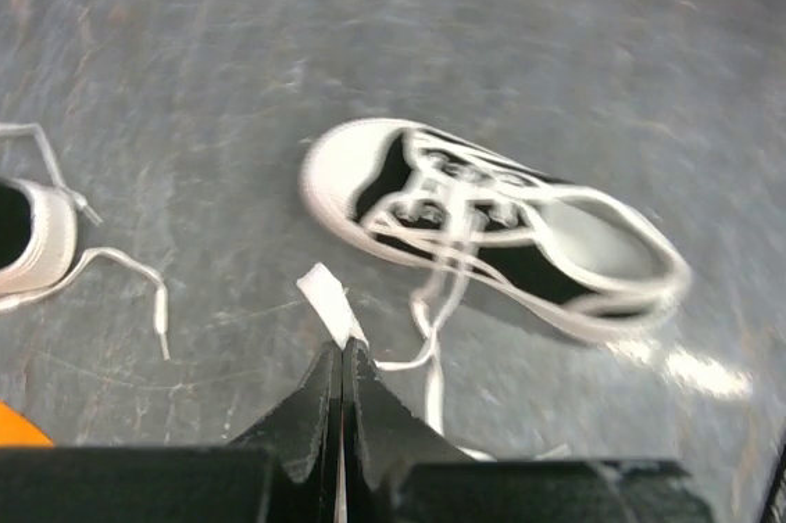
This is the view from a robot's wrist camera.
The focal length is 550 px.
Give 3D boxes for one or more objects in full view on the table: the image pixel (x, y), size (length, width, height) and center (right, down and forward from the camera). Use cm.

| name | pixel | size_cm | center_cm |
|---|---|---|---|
| black and white sneaker | [581, 258] | [23.3, 11.0, 8.7] | [4.7, -1.3, 34.5] |

